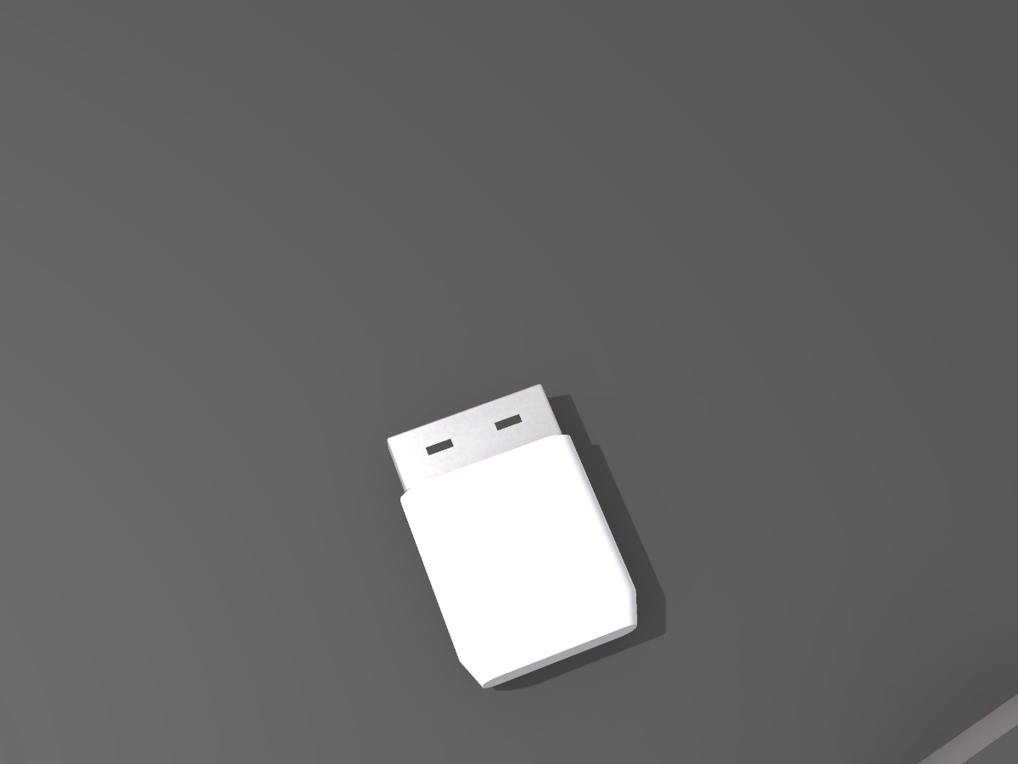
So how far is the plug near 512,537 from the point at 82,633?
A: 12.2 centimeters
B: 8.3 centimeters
B

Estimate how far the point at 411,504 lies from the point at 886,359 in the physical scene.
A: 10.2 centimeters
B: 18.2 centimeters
A

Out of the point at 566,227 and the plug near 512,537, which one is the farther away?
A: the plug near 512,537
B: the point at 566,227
B

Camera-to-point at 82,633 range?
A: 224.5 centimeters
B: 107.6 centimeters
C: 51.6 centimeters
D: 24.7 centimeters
D

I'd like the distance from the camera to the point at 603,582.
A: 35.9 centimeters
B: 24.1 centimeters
B

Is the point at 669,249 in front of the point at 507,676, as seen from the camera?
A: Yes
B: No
B

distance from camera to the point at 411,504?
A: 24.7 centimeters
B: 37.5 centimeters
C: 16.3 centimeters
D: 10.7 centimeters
A

